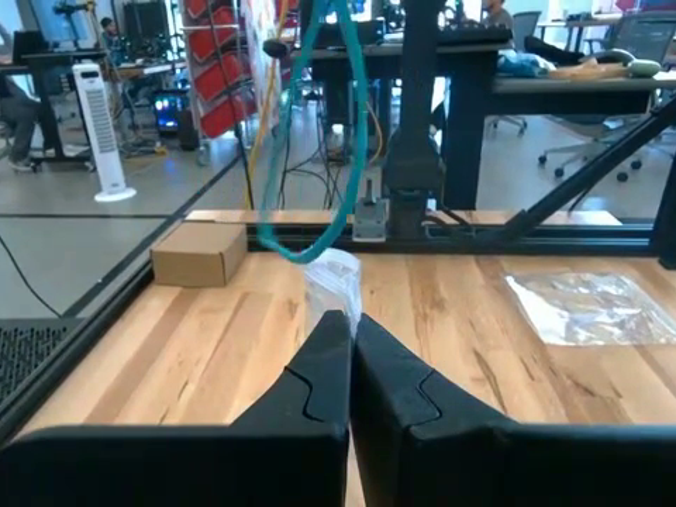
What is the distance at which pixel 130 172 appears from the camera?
385.2cm

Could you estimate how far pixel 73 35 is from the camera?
3511 mm

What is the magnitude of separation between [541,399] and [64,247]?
270.8 cm

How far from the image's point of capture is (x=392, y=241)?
696 millimetres

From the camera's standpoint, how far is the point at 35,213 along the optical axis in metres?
2.994

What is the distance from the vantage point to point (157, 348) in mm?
492

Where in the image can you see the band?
[304, 169]

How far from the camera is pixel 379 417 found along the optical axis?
7.2 cm

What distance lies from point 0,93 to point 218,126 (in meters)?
1.733

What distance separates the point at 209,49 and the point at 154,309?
3.396 meters

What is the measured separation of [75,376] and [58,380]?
1.6cm

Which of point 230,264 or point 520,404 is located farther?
point 230,264

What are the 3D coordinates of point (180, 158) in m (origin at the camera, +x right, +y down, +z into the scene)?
(-1.483, -0.894, 4.203)

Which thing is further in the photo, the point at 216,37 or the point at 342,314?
the point at 216,37

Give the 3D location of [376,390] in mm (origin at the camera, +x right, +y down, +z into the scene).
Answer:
(6, 22, 73)

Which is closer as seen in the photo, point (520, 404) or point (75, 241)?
point (520, 404)

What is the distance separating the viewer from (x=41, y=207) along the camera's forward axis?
3078 millimetres

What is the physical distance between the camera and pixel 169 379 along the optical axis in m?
0.446

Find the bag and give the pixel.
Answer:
(334, 280)
